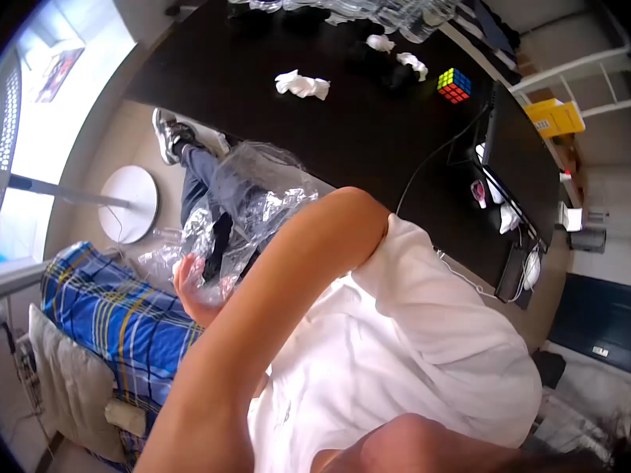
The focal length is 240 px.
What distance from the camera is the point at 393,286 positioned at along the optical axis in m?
0.21

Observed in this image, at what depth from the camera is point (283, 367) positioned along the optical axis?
1.305 feet

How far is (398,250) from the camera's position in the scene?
0.21 metres

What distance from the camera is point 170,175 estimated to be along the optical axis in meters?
0.89

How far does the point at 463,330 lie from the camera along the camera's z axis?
6.59 inches

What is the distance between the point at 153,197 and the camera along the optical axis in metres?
0.85

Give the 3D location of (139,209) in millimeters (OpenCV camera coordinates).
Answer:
(-750, -126, 834)

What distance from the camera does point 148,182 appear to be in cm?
83.4

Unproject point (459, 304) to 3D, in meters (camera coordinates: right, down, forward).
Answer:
(0.124, 0.057, 0.176)

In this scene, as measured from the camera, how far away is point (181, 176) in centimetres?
87.7

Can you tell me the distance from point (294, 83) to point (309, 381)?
0.48 meters

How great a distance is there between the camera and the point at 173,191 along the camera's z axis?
0.90 meters

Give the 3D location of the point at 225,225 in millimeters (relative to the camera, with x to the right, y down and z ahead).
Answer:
(-176, -23, 454)
